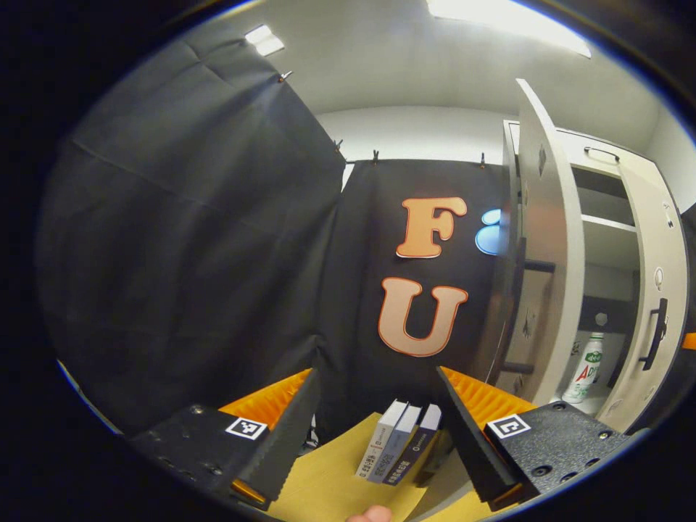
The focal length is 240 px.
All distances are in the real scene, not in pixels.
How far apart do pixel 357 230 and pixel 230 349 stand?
2.385 feet

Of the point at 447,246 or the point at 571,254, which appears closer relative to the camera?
the point at 571,254

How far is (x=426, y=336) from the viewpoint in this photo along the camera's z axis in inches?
29.94

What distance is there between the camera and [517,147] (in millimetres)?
359

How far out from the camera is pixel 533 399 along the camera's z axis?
97 mm

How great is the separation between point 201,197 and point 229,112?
282 millimetres

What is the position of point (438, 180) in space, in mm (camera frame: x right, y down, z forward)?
(396, -412, 922)

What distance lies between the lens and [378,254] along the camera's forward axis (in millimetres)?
936

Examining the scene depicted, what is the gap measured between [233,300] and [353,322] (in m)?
0.506

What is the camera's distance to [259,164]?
23.52 inches

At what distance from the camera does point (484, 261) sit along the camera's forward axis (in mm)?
736

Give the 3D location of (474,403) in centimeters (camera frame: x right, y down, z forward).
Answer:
(6.0, 8.2, 8.2)

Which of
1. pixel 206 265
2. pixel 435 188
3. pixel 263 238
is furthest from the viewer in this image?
pixel 435 188

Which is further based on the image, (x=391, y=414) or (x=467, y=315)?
(x=467, y=315)

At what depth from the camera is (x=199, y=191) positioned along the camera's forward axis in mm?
445

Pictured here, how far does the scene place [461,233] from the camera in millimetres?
803

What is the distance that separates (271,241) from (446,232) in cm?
63.4

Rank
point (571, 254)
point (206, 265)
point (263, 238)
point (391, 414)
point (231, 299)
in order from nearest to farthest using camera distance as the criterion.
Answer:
1. point (571, 254)
2. point (391, 414)
3. point (206, 265)
4. point (231, 299)
5. point (263, 238)

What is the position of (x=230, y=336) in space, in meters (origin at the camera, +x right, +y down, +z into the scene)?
(-0.338, 0.235, 0.567)

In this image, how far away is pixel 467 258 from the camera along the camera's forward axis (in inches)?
30.19

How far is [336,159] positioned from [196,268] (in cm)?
84.7

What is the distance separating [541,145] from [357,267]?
0.834 metres

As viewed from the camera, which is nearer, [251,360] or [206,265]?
[206,265]
